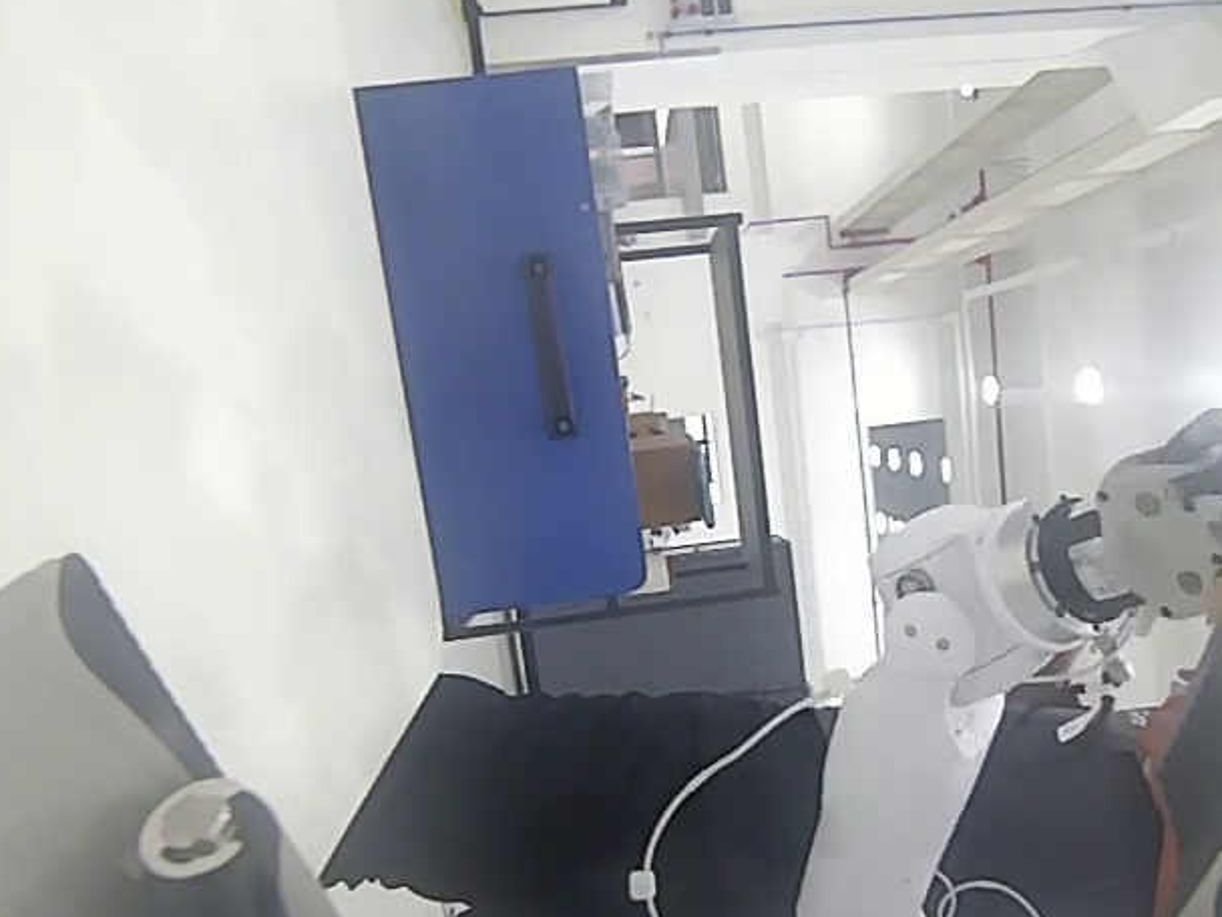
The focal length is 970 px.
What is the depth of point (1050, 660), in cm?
50.2
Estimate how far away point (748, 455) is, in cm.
206.6
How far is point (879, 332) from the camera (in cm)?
759.4
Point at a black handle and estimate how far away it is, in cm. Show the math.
Pixel: (535, 262)
Endpoints: (536, 255), (563, 438)
Span in the image = sqrt((563 - 536)^2 + (438 - 255)^2) = 185 px
Actual span ≈ 13.5 cm
Depth = focal length * actual span / span in the image = 970 * 13.5 / 185 = 70.8 cm
